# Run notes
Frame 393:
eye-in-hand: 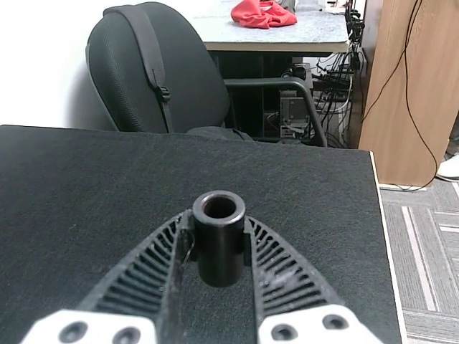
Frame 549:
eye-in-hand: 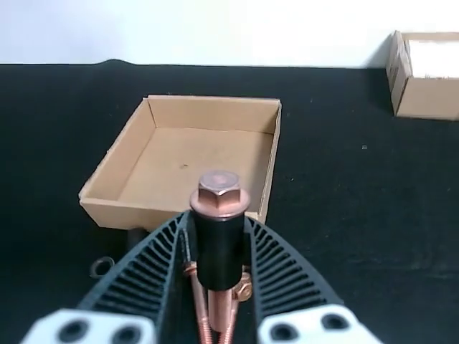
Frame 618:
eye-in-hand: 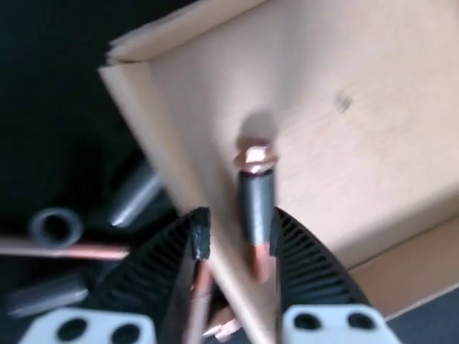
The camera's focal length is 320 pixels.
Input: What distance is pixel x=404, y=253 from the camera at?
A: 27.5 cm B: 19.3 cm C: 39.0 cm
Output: B
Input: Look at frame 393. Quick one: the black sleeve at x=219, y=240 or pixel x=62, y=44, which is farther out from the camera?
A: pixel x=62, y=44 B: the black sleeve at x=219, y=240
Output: A
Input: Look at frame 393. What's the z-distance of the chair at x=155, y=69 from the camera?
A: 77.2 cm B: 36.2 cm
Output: A
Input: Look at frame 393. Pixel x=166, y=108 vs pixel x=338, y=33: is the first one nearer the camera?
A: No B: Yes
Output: B
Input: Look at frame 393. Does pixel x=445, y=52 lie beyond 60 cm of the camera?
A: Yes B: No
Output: A
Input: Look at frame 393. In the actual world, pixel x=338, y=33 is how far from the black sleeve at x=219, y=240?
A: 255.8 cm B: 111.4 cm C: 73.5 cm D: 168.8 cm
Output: B
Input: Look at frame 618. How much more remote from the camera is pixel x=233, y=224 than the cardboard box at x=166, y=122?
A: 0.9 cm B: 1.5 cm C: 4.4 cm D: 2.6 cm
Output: D
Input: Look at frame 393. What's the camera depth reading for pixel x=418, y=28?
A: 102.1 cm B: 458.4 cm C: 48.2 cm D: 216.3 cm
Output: A
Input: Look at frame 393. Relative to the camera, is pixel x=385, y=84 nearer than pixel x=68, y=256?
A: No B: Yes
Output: A
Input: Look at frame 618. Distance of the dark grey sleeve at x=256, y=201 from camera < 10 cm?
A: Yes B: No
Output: B
